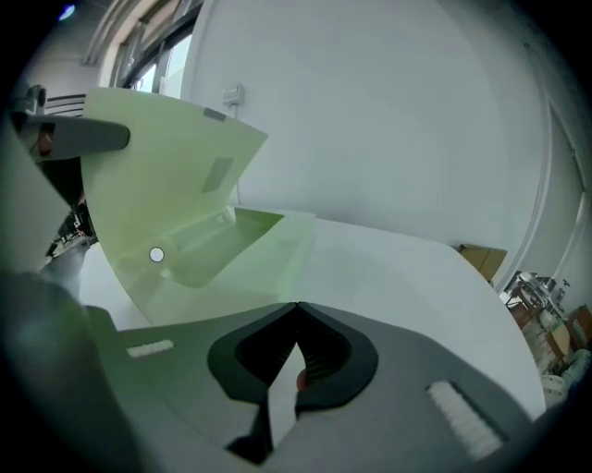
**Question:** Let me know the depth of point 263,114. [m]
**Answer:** 0.444 metres

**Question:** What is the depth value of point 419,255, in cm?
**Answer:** 31.1 centimetres

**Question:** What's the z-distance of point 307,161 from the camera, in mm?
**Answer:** 492 millimetres

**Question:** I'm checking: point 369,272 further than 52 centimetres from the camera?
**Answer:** No

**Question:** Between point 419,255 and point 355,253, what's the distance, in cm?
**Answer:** 19.6 centimetres

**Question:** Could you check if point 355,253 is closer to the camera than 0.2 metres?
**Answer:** No

